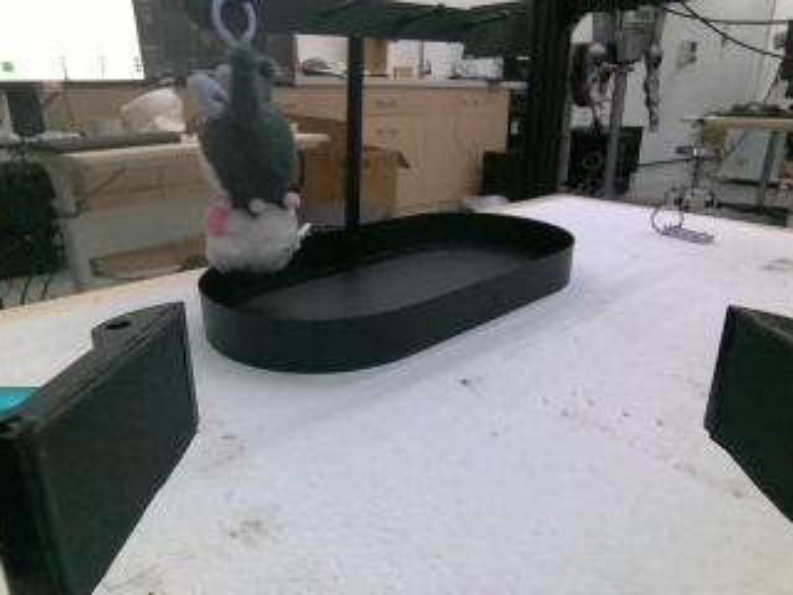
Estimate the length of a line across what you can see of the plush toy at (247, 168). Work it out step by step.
Physical size ≈ 12.7 cm
Edge pixels: (235, 43), (258, 270)
Size in the image = √((258 - 235)² + (270 - 43)²) = 228 px
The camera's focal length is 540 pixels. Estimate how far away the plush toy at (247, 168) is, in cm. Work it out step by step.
Distance = focal length × physical size / size in the image = 540 × 12.7 / 228 = 30.1 cm
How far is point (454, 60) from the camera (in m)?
3.346
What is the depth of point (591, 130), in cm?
401.1
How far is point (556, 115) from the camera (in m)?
1.558
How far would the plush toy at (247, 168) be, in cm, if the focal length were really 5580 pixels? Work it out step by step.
Distance = focal length × physical size / size in the image = 5580 × 12.7 / 228 = 310.8 cm
